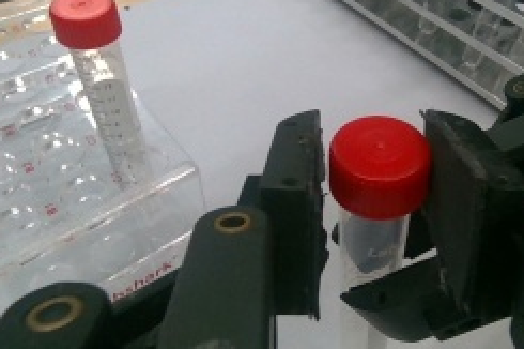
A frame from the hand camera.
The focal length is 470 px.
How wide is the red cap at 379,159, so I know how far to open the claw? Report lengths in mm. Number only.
20
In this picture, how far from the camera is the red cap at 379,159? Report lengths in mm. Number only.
95
